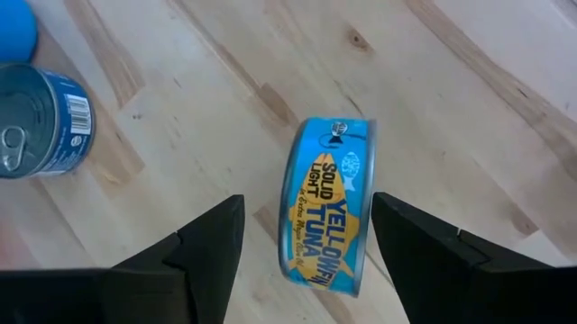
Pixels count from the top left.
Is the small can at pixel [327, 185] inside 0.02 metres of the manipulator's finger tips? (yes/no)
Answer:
yes
